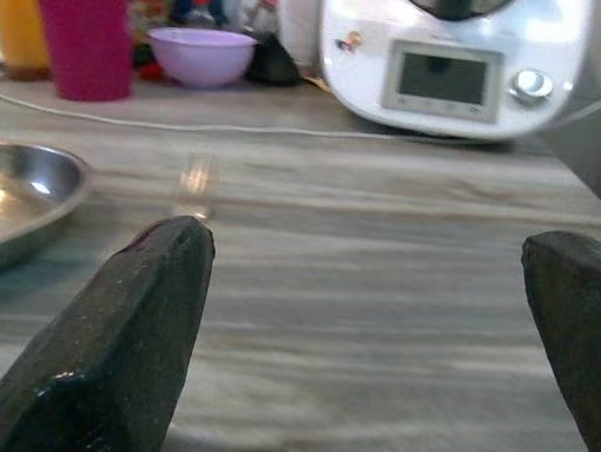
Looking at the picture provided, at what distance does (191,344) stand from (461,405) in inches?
5.77

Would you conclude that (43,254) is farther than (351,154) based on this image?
No

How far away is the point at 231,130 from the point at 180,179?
5.58 inches

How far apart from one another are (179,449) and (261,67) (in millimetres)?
598

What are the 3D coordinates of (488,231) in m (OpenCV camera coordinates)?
(0.137, 0.004, 0.340)

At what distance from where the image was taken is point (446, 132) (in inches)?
19.52

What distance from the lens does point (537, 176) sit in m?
0.450

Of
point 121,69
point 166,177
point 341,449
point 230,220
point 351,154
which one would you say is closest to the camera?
point 341,449

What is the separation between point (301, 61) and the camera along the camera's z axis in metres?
0.738

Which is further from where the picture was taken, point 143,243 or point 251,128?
point 251,128

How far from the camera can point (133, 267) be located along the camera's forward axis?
0.244 feet

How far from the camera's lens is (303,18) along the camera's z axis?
711mm

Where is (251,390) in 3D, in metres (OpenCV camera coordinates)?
(-0.020, 0.067, 0.198)

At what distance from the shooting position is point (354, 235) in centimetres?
32.0

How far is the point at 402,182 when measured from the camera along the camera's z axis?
16.13 inches

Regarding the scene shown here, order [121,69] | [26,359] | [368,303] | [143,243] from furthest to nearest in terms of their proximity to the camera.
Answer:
[121,69], [368,303], [143,243], [26,359]

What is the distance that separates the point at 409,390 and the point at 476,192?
24.6 cm

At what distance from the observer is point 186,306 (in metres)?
0.087

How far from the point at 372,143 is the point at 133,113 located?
0.869ft

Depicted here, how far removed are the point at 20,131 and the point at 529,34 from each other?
53.3 cm

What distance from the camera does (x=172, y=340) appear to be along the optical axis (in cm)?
8.0

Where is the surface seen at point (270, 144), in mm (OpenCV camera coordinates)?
(-29, -81, 469)

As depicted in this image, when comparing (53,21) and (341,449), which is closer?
(341,449)
